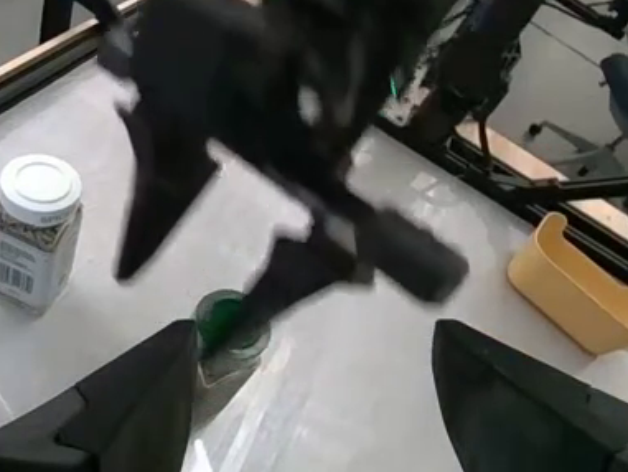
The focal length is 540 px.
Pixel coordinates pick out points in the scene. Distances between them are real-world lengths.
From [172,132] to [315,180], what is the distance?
0.066 m

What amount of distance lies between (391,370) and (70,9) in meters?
0.511

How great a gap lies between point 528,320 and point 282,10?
0.498 meters

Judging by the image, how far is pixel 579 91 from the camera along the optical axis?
12.219 feet

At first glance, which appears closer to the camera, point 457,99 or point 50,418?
point 50,418

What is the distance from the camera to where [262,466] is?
360 mm

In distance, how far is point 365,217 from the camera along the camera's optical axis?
183 mm

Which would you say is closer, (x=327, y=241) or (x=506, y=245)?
(x=327, y=241)

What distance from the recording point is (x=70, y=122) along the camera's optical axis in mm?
479

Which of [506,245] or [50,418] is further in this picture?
[506,245]

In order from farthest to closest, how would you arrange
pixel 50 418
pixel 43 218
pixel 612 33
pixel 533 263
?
pixel 612 33 → pixel 533 263 → pixel 43 218 → pixel 50 418

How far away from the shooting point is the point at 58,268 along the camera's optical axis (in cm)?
33.2

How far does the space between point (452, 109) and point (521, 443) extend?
64.0 centimetres

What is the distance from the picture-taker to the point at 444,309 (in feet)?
1.786

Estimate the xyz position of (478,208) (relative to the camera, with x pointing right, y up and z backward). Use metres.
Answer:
(0.206, 0.034, -0.693)

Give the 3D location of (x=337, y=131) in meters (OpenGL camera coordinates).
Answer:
(0.008, 0.039, -0.203)

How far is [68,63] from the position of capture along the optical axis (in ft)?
1.708

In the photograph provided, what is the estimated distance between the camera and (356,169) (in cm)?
63.1

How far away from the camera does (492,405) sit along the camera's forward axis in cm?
8.5

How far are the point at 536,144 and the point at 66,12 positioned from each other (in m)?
2.767

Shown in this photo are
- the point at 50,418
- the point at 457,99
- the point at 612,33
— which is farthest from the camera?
the point at 612,33

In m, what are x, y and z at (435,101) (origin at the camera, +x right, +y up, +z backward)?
(0.148, 0.164, -0.674)

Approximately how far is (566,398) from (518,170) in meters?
0.747
